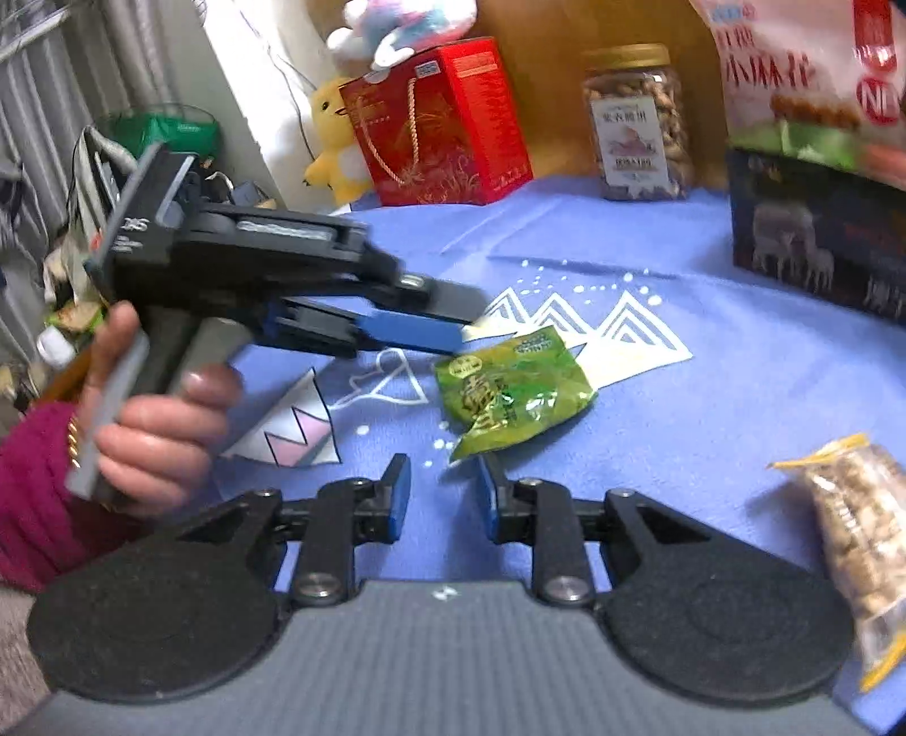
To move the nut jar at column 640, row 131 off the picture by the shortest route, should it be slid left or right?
right
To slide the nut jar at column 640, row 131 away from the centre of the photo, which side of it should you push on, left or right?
left
